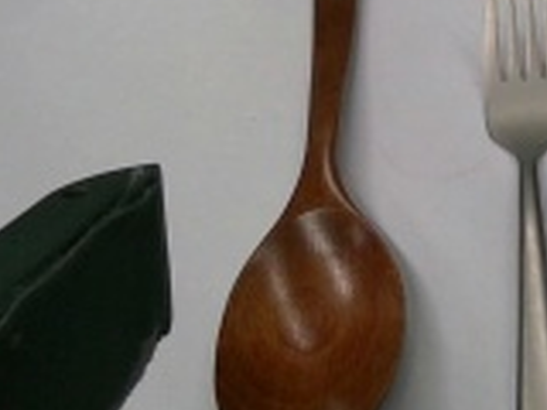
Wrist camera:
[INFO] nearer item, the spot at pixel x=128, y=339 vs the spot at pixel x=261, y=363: the spot at pixel x=128, y=339
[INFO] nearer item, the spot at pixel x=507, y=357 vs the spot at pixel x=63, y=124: the spot at pixel x=507, y=357
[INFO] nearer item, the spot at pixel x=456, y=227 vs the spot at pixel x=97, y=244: the spot at pixel x=97, y=244
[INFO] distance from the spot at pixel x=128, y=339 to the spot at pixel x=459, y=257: 11cm
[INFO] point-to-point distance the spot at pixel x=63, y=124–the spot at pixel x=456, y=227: 14cm
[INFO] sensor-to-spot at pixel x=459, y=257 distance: 18cm
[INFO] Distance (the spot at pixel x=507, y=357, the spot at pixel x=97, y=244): 11cm
